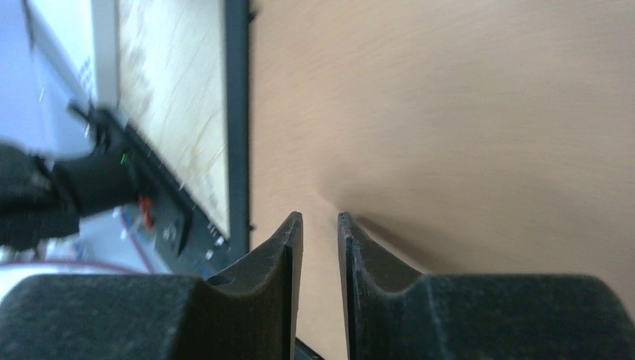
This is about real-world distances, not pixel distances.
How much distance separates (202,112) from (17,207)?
0.16 meters

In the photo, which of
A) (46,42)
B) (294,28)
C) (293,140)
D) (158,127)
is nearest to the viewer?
(294,28)

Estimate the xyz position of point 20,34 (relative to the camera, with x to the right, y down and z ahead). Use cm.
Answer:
(-42.0, -20.8, 44.6)

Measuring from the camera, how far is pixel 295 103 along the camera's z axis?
161 mm

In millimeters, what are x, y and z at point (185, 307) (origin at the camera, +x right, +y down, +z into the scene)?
(-15, 14, 36)

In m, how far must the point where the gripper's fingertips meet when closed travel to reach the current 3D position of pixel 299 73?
0.07

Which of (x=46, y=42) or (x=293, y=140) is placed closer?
(x=293, y=140)

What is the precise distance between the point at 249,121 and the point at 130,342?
0.545ft

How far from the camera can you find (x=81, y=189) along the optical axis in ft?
0.96

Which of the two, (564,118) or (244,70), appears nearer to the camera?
(564,118)

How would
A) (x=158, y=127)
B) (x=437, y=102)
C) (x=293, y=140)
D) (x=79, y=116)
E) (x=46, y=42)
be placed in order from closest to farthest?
(x=437, y=102) → (x=293, y=140) → (x=158, y=127) → (x=79, y=116) → (x=46, y=42)

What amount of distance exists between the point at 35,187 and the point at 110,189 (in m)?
0.06

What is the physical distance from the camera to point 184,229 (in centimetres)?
31.2

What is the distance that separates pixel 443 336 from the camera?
3.4 cm

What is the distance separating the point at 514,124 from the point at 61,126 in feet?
1.96

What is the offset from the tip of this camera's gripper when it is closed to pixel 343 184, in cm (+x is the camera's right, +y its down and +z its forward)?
(1.1, -1.6, 0.7)

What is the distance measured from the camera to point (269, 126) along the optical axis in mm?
177

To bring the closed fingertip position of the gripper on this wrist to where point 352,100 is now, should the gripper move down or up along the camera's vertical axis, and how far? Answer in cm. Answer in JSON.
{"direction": "up", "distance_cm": 5.2}

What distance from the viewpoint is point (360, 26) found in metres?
0.13

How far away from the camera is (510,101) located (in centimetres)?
10.2

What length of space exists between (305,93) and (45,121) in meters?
0.60

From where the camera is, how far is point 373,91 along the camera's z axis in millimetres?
132

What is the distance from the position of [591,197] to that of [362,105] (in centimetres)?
8.5

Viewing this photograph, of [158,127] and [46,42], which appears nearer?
[158,127]

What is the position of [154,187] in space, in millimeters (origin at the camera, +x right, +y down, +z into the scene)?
(-167, 1, 319)

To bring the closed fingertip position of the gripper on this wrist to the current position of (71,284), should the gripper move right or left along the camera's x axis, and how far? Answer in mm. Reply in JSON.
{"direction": "left", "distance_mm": 25}

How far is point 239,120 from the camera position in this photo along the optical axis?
0.608ft
